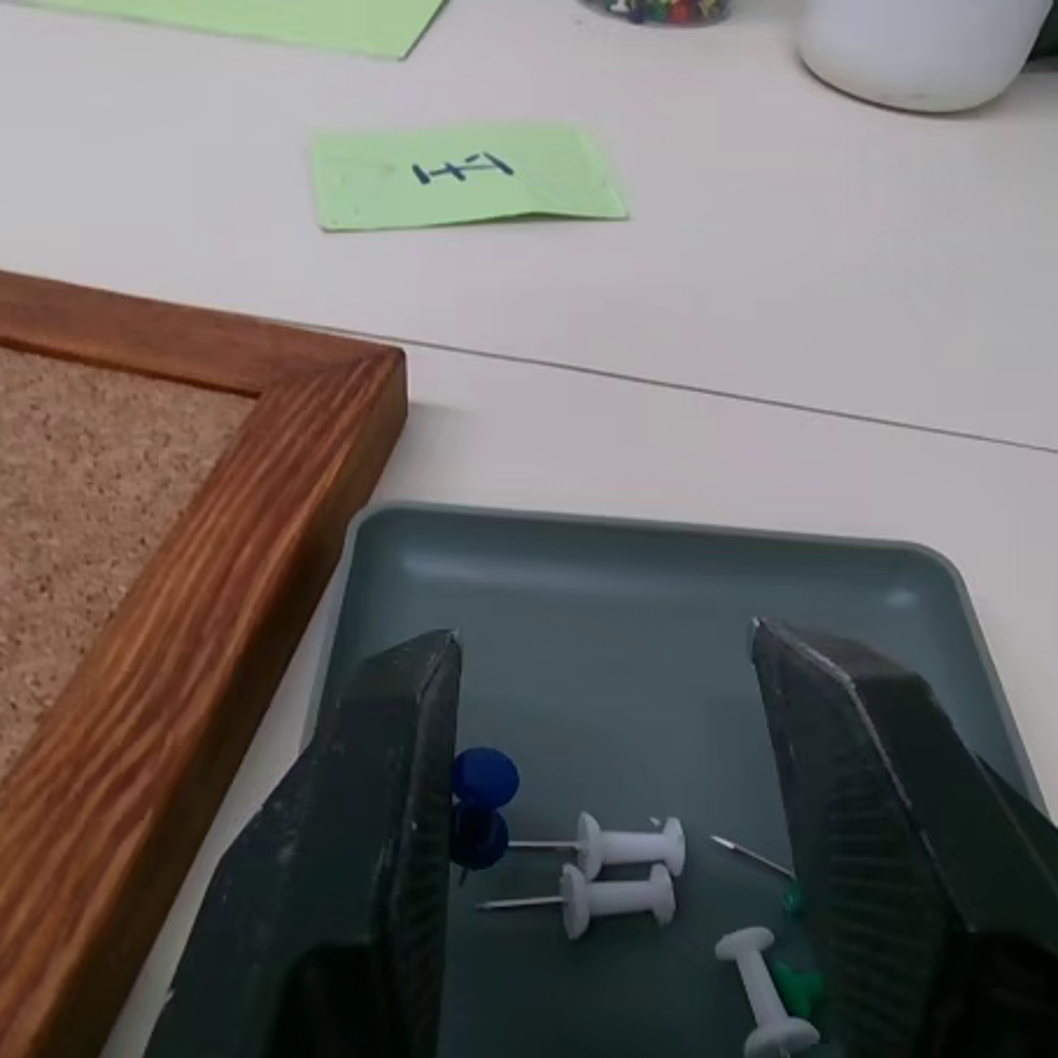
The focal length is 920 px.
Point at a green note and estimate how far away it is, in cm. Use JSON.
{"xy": [476, 173], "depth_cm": 24.0}
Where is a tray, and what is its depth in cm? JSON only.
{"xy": [649, 595], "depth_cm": 14.2}
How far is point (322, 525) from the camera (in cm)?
13.5
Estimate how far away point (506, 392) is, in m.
0.179
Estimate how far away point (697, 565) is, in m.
0.143
